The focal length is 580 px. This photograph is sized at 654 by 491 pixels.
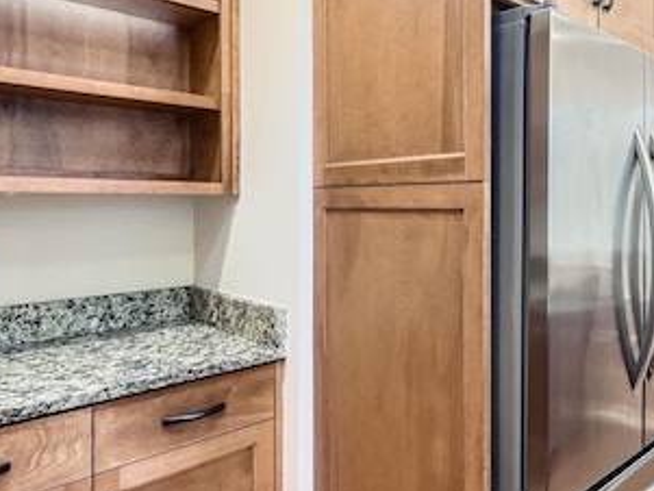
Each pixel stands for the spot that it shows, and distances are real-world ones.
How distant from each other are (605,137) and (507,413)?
0.64m

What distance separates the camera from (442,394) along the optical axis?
4.25 feet

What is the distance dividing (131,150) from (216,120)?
0.30 metres

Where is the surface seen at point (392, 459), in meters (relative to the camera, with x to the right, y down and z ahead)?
(0.17, 0.51, 1.44)

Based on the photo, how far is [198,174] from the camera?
2.09 meters

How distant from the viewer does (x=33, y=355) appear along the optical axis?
1.81 metres

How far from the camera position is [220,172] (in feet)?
6.33

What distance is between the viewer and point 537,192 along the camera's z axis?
1133mm

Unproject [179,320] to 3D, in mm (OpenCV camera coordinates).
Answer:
(-486, 250, 2189)

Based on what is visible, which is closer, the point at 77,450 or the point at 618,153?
the point at 618,153

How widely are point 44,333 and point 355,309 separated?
100 centimetres

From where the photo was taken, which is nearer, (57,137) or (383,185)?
(383,185)

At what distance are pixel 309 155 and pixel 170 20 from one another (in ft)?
2.61

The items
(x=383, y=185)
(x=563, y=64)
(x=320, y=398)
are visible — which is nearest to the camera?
(x=563, y=64)

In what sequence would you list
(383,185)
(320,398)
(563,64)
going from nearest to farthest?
(563,64) → (383,185) → (320,398)

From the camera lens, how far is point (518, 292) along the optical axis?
1.17 m

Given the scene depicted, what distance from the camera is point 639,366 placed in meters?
1.36

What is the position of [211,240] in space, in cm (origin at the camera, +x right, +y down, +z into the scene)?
(-37, -3, 211)

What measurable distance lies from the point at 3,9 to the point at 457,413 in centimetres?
166

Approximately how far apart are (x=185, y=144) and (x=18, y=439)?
1062 mm

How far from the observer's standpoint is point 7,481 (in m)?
1.41

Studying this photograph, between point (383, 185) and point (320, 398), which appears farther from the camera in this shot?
point (320, 398)

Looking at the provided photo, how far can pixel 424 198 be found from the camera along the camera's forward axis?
1297mm
